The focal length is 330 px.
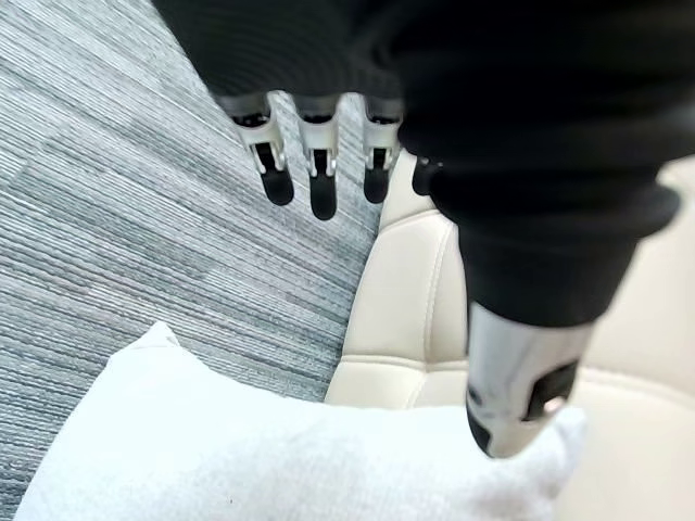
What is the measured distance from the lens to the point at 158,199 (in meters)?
0.39

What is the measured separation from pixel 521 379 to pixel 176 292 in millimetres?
393

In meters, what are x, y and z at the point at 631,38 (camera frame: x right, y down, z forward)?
(0.033, -0.028, 0.039)

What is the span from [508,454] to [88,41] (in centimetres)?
55.0

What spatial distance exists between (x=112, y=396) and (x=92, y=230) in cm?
18.3

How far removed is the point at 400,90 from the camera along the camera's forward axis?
0.06 m

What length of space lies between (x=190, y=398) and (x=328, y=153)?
0.19 meters

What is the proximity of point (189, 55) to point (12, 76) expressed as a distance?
43.3cm

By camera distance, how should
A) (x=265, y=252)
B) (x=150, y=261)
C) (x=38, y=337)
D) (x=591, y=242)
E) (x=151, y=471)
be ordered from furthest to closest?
(x=265, y=252) > (x=150, y=261) > (x=38, y=337) > (x=151, y=471) > (x=591, y=242)

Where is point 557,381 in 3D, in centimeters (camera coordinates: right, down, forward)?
(4.8, 2.7, 7.9)

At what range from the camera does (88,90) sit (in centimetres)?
36.8

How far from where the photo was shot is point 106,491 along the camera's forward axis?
18.1 cm

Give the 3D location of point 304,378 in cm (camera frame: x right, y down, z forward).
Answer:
(-7.1, 15.2, 46.0)

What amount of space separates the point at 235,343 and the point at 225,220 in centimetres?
16.0

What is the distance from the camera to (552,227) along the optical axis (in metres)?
0.05

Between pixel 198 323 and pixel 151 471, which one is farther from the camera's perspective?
pixel 198 323

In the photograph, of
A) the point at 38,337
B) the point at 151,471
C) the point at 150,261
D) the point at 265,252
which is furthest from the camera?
the point at 265,252

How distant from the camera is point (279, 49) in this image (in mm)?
65

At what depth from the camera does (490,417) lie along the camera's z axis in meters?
0.09

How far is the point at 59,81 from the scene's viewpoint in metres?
0.35

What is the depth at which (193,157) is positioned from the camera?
42.5cm

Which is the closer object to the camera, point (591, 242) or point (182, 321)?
point (591, 242)

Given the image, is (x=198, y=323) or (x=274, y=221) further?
(x=274, y=221)
